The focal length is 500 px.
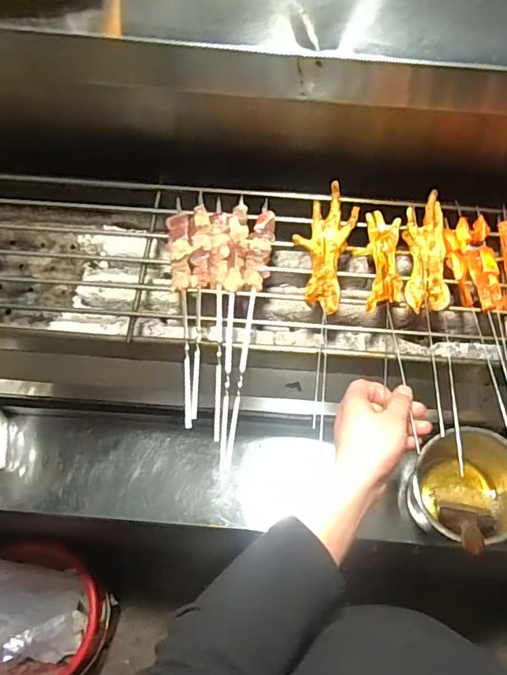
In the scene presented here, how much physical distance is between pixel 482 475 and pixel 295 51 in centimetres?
52.8

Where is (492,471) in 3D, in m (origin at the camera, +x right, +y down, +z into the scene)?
(0.329, 0.185, 0.635)

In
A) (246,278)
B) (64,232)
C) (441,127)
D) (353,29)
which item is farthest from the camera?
(64,232)

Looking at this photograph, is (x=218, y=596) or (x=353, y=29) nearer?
(x=218, y=596)

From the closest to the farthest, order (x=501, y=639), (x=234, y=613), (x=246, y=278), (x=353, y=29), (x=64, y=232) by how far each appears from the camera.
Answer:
(x=234, y=613)
(x=353, y=29)
(x=246, y=278)
(x=64, y=232)
(x=501, y=639)

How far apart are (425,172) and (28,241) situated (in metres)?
0.53

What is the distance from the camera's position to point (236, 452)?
0.69 metres

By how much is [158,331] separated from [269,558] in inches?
12.76

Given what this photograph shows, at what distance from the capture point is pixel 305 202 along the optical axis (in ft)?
2.03

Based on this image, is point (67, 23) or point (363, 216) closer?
point (67, 23)

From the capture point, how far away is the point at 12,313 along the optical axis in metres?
0.69

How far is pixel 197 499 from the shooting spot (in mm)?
672

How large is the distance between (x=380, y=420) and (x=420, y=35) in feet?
1.05

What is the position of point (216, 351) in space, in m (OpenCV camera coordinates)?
(-0.036, 0.022, 0.543)

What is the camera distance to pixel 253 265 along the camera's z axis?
22.79 inches

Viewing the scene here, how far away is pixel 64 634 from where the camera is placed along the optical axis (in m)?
1.23

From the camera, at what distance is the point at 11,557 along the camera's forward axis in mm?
1189

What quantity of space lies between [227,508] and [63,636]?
897 millimetres

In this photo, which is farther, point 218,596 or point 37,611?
point 37,611

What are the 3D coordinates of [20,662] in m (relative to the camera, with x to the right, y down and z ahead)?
(-0.576, 0.811, 1.174)

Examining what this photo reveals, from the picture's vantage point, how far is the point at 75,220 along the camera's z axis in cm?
74.7

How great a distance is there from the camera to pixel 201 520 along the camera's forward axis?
2.175 ft

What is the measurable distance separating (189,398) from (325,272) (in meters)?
0.20
